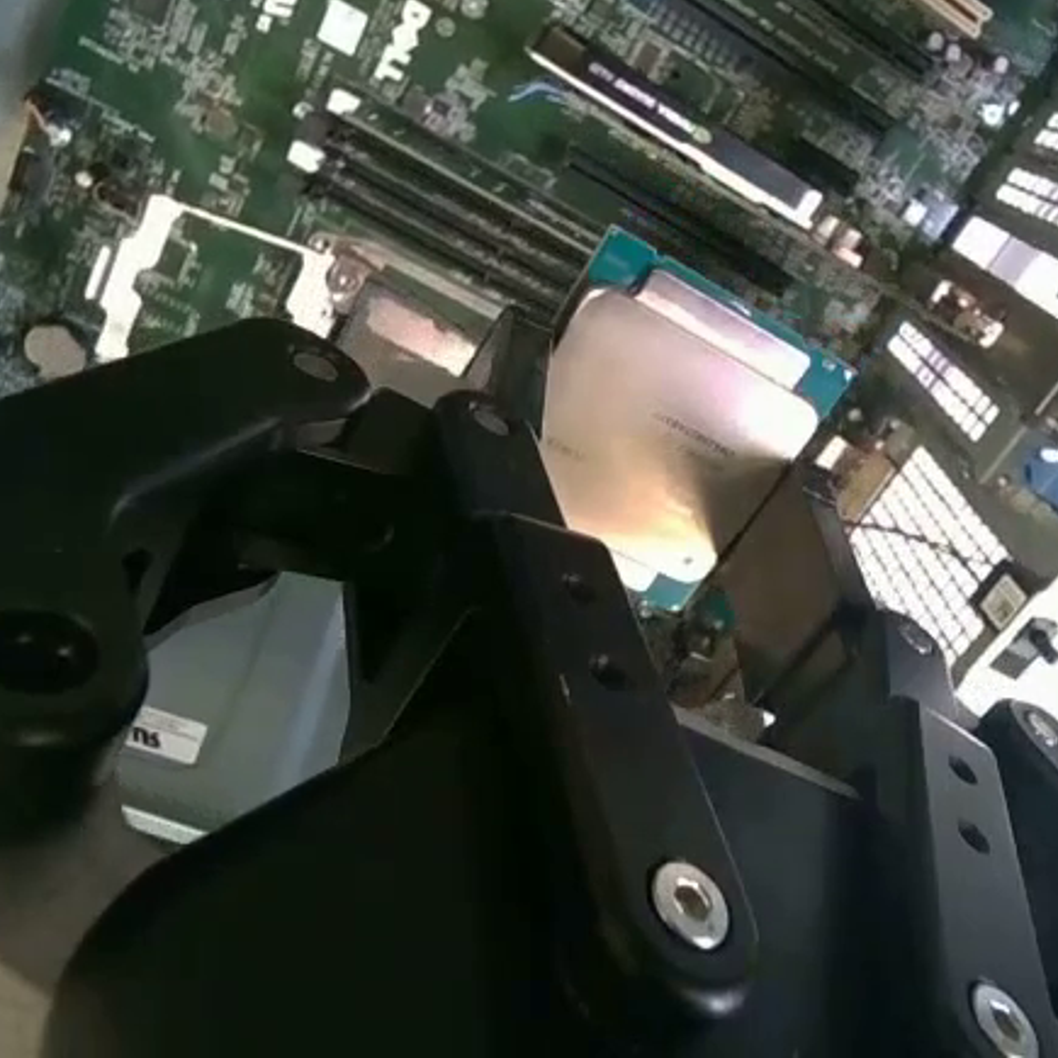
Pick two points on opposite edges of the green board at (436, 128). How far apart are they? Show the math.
Physical span ≈ 32.8 cm
Endpoints: (29, 148), (1013, 102)
Apparent span = √((1013 - 29)² + (148 - 102)²) = 985 px
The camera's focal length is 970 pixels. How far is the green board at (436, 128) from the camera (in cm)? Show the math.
Distance from the camera = focal length · physical span / apparent span = 970 · 32.8 / 985 = 32.3 cm
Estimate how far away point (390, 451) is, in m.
0.106
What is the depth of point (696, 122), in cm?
25.6
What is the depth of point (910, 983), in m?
0.067
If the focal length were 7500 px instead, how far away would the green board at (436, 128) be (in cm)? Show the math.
Distance from the camera = focal length · physical span / apparent span = 7500 · 32.8 / 985 = 249.7 cm
